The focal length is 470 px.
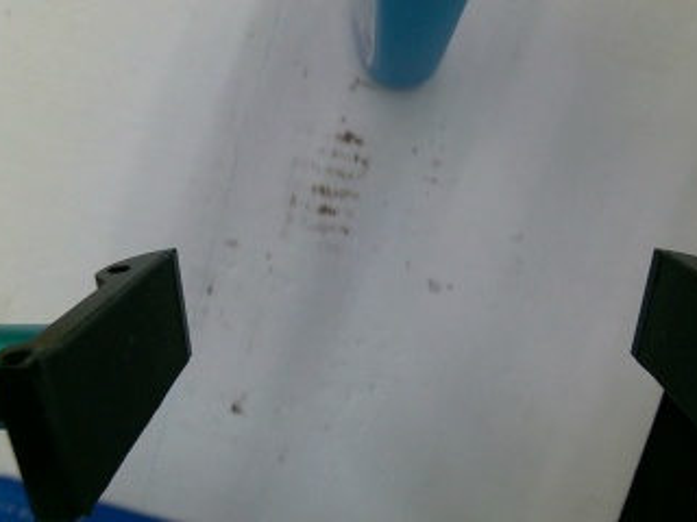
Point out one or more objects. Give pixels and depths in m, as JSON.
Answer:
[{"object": "bottle", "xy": [406, 40], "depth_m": 0.217}]

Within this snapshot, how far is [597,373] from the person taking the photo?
293 millimetres

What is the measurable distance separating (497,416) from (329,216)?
0.540ft

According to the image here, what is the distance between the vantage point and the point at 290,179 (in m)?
0.289

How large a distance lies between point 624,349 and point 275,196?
23.9 cm

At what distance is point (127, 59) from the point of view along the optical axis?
286 mm

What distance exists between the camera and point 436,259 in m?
0.290

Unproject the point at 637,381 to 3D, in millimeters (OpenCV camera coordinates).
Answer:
(185, 77, 293)

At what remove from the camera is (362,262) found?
11.45 inches

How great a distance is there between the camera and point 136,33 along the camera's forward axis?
0.285 m

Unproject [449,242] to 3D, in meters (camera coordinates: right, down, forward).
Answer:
(0.063, -0.011, 0.289)

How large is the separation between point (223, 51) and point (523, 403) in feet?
0.936

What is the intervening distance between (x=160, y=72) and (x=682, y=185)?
32.8 cm

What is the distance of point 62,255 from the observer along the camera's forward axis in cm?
29.4

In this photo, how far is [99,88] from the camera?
287 mm
